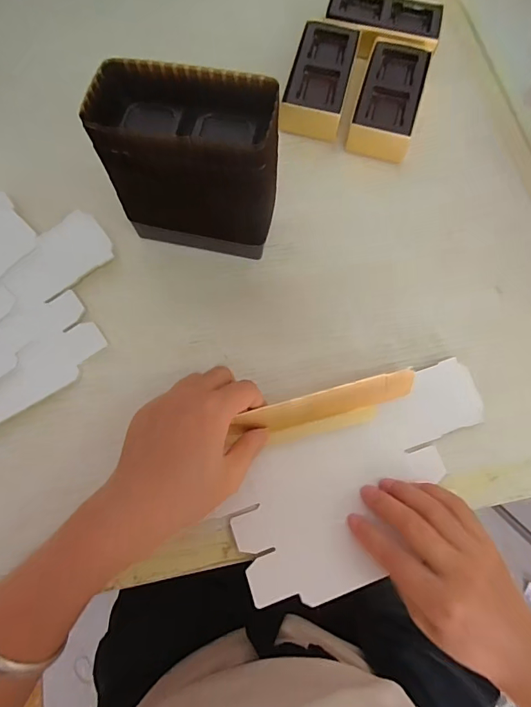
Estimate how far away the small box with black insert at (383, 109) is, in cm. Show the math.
Edges: (404, 45), (374, 158)
Real span ≈ 11.3 cm
Span in pixels = √((404 - 374)² + (158 - 45)²) = 117 px
Focal length ≈ 420 px
Depth = focal length × real span / span in pixels = 420 × 11.3 / 117 = 40.6 cm
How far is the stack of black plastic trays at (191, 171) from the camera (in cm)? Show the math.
Edges: (178, 65), (180, 245)
Real span ≈ 13.4 cm
Span in pixels = √((180 - 178)² + (245 - 65)²) = 180 px
Depth = focal length × real span / span in pixels = 420 × 13.4 / 180 = 31.3 cm
